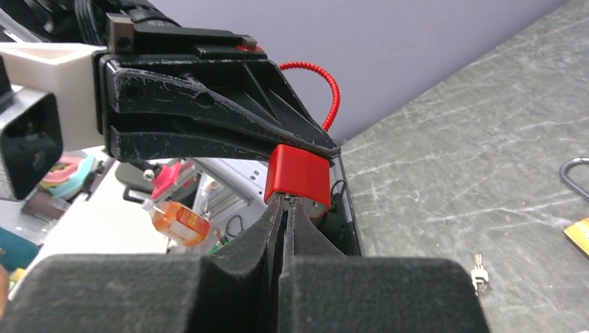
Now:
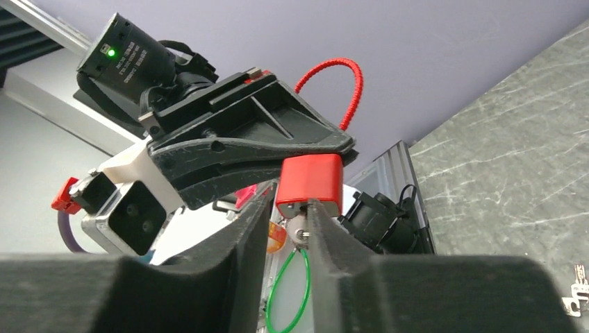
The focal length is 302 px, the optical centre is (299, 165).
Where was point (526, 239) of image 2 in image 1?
[438, 232]
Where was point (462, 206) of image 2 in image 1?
[385, 202]
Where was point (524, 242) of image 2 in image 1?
[437, 235]
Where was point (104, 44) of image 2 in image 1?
moved
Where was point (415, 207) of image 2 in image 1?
[343, 202]
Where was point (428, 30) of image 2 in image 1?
[368, 36]
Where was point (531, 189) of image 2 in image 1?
[444, 188]
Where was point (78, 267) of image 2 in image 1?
on the gripper
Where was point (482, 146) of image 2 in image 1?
[405, 149]
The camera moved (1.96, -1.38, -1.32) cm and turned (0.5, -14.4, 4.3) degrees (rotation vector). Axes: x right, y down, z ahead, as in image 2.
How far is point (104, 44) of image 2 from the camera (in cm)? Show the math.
Same point in image 1: it moved, so can't triangulate
Estimated depth ~ 21.6 cm
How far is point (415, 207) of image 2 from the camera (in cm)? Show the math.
Same point in image 1: (343, 202)
Lens distortion: small
With the camera's turn undone = (343, 202) rotated by (-0.5, 14.4, -4.3) degrees = (428, 201)
Shift in x = 428 - 415 = 13 px
Pixels from centre = 428 - 299 = 129 px
Depth = (focal length * move right - pixels from centre * move ahead) / shift = (302 * 1.96 - 129 * (-1.32)) / 13 = (591.92 - (-170.28)) / 13 = 762.2 / 13 = 58.6 cm
